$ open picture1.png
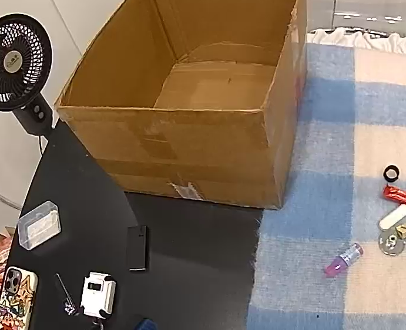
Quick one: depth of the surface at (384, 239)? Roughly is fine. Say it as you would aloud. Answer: forty-five centimetres
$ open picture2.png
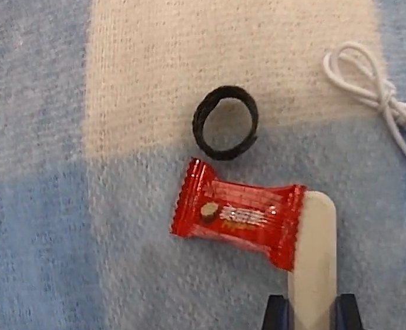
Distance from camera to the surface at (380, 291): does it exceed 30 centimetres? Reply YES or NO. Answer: NO
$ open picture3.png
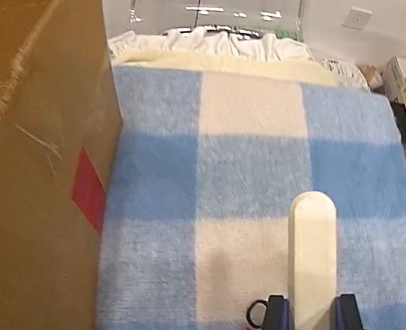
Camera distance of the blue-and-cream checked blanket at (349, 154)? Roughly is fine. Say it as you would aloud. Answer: forty-one centimetres
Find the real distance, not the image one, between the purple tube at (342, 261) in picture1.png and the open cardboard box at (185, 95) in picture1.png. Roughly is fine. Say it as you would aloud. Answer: forty centimetres
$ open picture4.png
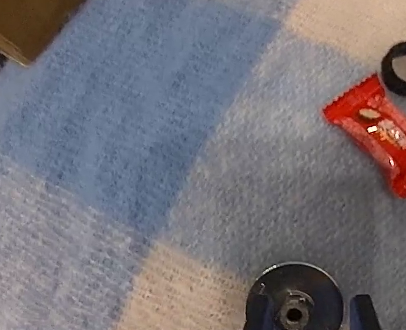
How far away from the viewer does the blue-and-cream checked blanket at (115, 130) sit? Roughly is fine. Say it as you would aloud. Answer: fifteen centimetres
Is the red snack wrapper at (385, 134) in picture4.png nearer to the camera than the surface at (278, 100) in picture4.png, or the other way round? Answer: the red snack wrapper at (385, 134) in picture4.png
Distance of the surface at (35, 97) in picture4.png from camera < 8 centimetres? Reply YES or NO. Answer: NO
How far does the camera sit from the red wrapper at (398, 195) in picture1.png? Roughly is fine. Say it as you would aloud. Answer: forty-six centimetres
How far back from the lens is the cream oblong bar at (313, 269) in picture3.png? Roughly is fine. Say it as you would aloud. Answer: eleven centimetres
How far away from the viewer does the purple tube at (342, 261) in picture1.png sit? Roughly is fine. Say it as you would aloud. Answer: forty-three centimetres
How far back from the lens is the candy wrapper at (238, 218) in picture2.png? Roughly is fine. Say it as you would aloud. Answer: twelve centimetres
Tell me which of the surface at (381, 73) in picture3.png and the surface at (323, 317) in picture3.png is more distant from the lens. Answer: the surface at (381, 73) in picture3.png
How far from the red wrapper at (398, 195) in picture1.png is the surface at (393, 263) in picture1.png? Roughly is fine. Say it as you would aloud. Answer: ten centimetres
